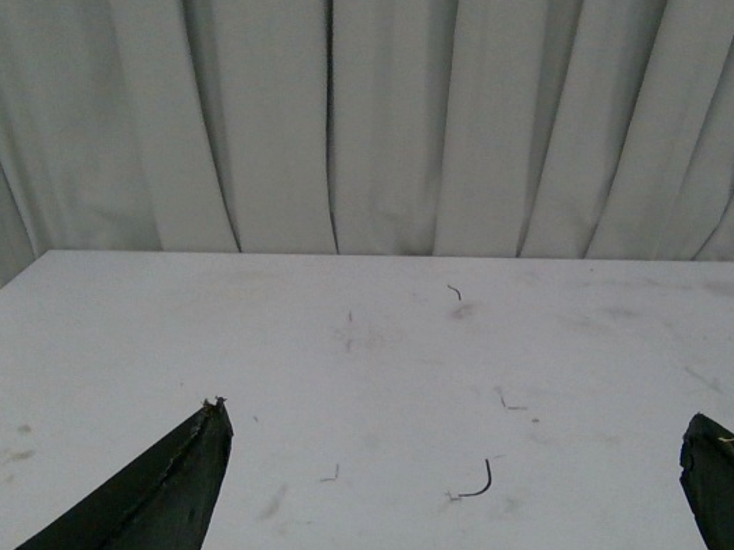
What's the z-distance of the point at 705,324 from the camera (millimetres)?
Approximately 569mm.

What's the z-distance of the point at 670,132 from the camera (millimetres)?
Approximately 571mm.

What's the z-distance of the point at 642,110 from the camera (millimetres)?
Approximately 562mm.

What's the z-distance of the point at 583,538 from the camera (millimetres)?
Approximately 356mm.

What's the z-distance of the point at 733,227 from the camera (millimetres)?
Approximately 653mm.

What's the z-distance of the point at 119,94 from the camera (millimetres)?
Approximately 611mm.

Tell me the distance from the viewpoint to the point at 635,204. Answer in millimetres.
Approximately 633mm.

